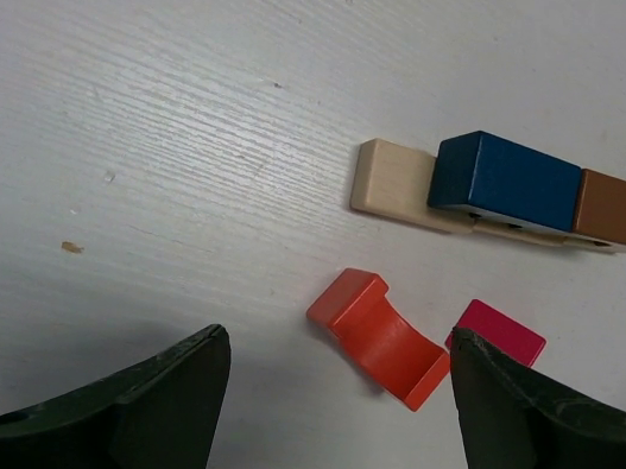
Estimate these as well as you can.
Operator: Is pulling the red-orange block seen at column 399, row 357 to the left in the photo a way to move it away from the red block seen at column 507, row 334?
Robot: yes
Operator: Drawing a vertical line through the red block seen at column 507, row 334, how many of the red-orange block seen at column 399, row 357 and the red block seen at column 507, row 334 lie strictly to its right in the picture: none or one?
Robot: none
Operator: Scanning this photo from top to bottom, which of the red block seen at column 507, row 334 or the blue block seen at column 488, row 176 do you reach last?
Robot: the red block
